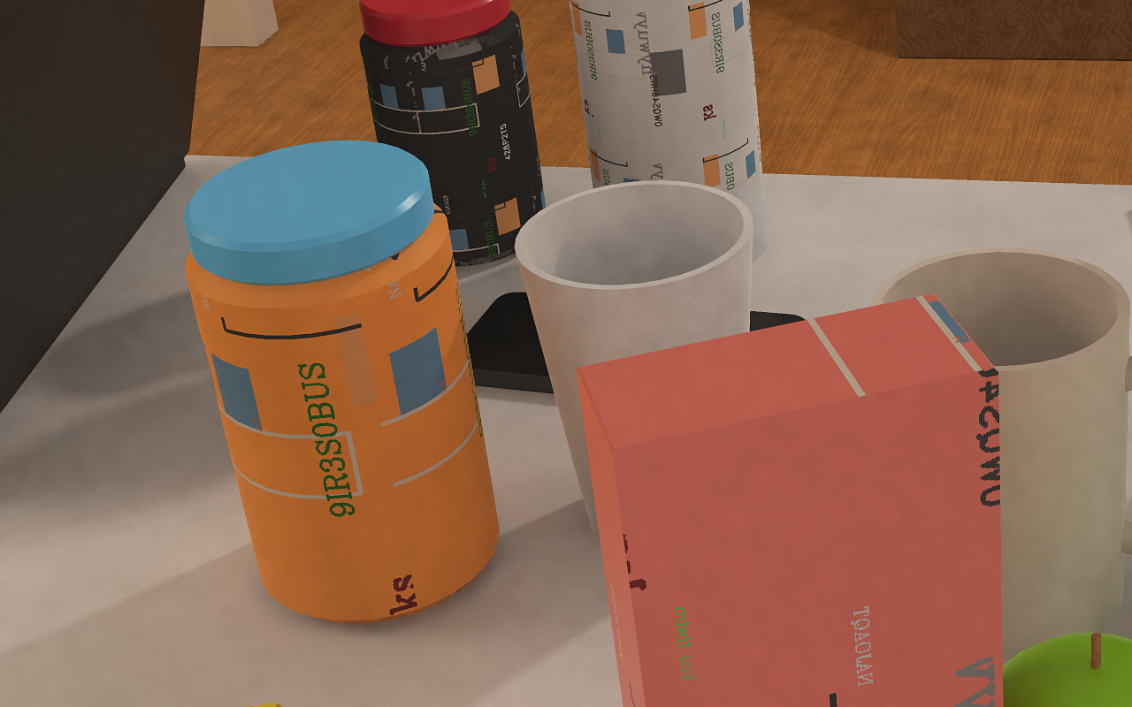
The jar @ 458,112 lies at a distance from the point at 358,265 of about 263 millimetres.
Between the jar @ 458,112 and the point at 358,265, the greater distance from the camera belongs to the jar @ 458,112.
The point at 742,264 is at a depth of 633 millimetres.
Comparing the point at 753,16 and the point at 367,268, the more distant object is the point at 753,16.
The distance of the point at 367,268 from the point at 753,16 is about 2713 millimetres.
